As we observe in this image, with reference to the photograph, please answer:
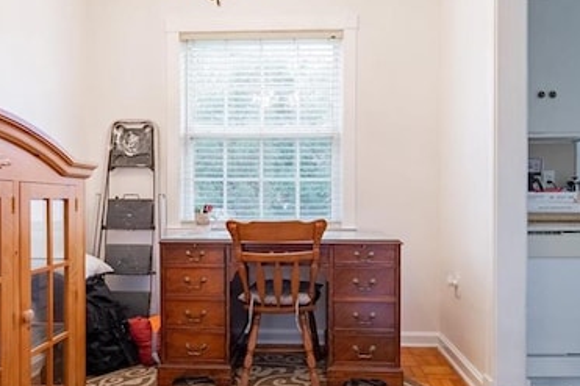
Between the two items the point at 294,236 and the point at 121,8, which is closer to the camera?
the point at 294,236

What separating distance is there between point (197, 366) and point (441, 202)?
1.90 metres

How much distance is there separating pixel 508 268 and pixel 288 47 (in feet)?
6.76

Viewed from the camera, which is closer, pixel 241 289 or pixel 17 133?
pixel 17 133

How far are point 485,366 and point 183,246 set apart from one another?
1.67 meters

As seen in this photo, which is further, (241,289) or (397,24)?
(397,24)

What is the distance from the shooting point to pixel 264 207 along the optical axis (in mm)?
3169

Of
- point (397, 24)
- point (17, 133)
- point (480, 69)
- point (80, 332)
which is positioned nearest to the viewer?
point (17, 133)

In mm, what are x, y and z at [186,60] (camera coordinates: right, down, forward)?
(-748, -951, 3207)

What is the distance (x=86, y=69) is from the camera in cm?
318

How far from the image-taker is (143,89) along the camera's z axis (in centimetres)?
319

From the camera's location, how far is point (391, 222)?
307cm

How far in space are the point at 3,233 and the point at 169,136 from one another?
5.83ft

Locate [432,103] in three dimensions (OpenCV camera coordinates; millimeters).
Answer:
(985, -611, 3086)

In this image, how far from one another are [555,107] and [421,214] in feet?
3.37

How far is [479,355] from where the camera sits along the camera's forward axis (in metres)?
2.29

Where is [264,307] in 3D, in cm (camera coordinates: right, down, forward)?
(-13, 59, 220)

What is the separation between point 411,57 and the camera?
3.10 meters

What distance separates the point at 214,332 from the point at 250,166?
1.31 m

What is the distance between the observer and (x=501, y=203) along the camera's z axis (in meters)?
2.12

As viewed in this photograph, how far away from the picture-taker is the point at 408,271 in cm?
305

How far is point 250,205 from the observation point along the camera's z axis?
3178mm

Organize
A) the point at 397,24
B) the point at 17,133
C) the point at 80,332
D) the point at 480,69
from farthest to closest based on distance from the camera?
the point at 397,24
the point at 480,69
the point at 80,332
the point at 17,133
